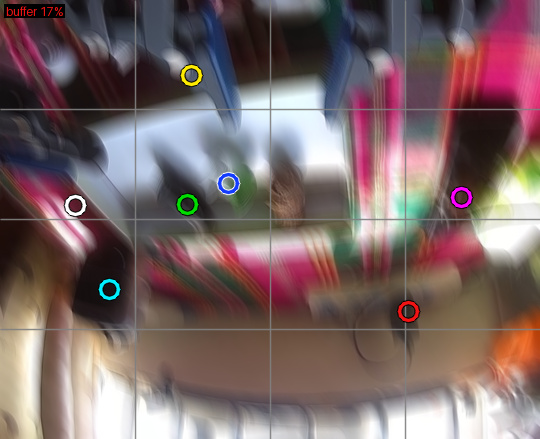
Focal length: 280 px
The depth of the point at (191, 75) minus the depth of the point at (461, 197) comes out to -16cm.
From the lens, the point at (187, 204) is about 24cm away.
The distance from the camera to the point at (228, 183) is 22cm.
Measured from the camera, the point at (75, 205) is 31cm away.
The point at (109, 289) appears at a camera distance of 31cm.
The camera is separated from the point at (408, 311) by 38cm.
